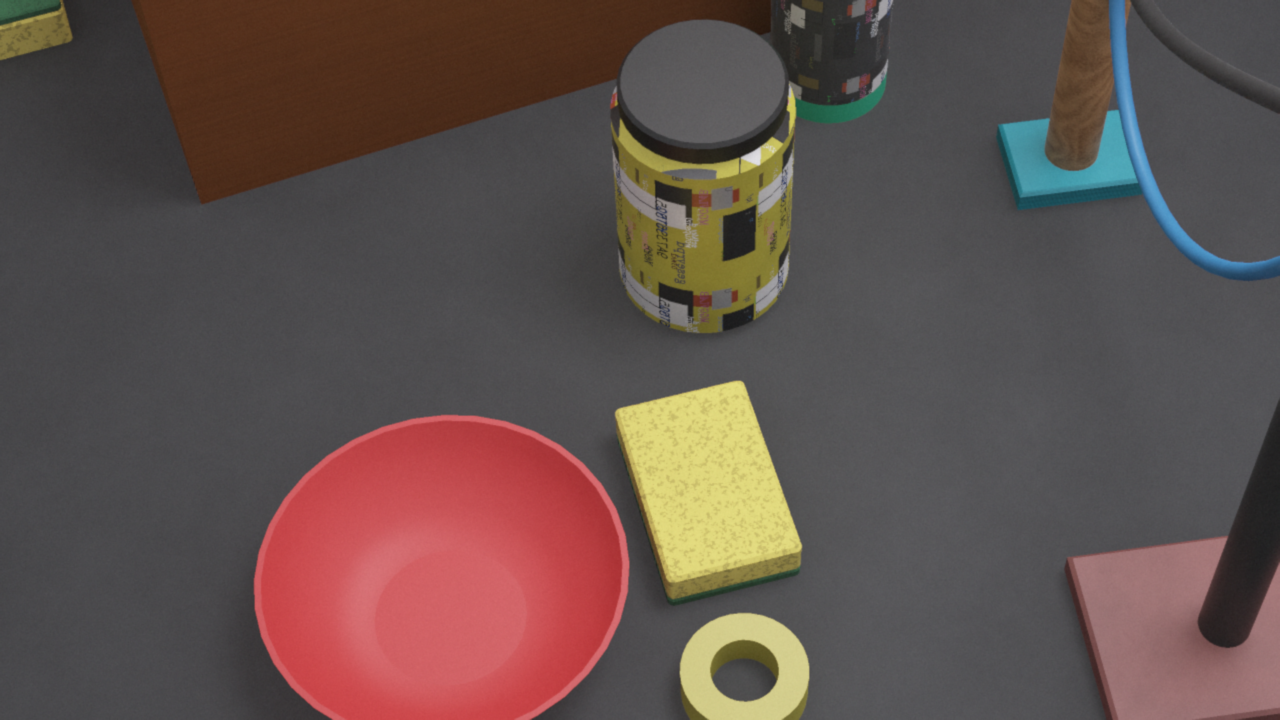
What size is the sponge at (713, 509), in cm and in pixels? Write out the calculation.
Actual size ~ 10.5 cm
Edges: (678, 395), (739, 589)
Size in pixels = sqrt((739 - 678)**2 + (589 - 395)**2) = 203 px
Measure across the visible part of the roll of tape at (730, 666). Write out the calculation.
Actual size ~ 5.9 cm
Edges: (680, 666), (808, 666)
Size in pixels = 808 - 680 = 128 px
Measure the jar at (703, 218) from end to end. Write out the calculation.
Actual size ~ 16.6 cm
Edges: (703, 20), (703, 332)
Size in pixels = 332 - 20 = 312 px
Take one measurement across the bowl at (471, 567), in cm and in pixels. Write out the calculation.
Actual size ~ 17.3 cm
Edges: (257, 567), (628, 567)
Size in pixels = 628 - 257 = 371 px
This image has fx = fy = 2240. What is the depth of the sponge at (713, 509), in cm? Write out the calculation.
Depth = focal length * actual size / size in pixels = 2240 * 10.5 / 203 = 115.9 cm
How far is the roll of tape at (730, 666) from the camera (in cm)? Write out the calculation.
Depth = focal length * actual size / size in pixels = 2240 * 5.9 / 128 = 103.2 cm
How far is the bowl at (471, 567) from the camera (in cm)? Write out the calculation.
Depth = focal length * actual size / size in pixels = 2240 * 17.3 / 371 = 104.5 cm
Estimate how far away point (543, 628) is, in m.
1.07
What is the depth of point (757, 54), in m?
1.08
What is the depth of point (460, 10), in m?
1.18
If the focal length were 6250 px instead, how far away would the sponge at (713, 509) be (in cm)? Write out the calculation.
Depth = focal length * actual size / size in pixels = 6250 * 10.5 / 203 = 323.3 cm
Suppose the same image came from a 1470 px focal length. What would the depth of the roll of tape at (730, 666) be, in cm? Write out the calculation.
Depth = focal length * actual size / size in pixels = 1470 * 5.9 / 128 = 67.8 cm
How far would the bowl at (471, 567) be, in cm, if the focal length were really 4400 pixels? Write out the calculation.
Depth = focal length * actual size / size in pixels = 4400 * 17.3 / 371 = 205.2 cm
